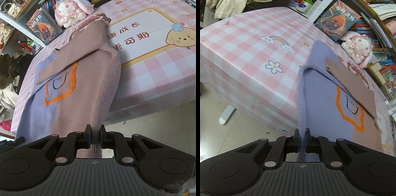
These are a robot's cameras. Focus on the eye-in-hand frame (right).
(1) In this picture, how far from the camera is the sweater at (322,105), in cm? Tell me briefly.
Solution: I'd say 22.4 centimetres.
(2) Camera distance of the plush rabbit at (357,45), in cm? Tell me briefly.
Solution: 53.2 centimetres, roughly.
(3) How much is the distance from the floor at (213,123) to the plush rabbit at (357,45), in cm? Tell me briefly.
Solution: Best guess: 110.8 centimetres.
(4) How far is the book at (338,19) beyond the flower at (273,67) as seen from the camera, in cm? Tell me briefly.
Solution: It's 26.0 centimetres deeper.
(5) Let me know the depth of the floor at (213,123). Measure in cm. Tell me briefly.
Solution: Depth: 65.8 centimetres.
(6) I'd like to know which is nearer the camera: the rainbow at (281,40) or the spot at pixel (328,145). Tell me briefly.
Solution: The closer one is the spot at pixel (328,145).
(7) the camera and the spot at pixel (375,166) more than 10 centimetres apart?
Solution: No.
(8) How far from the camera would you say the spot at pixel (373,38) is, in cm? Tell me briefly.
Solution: 55.8 centimetres.
